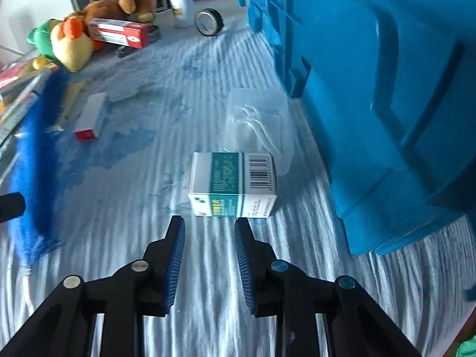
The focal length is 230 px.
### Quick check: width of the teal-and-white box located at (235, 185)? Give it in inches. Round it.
About 2 in

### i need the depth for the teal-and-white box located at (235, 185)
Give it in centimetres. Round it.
About 15 cm

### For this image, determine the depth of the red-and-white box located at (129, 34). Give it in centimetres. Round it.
About 32 cm

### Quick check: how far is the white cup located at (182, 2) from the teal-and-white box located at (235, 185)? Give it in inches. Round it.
About 16 in

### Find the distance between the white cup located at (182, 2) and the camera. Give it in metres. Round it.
About 0.37 m

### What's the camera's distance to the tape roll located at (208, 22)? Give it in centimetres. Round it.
About 35 cm

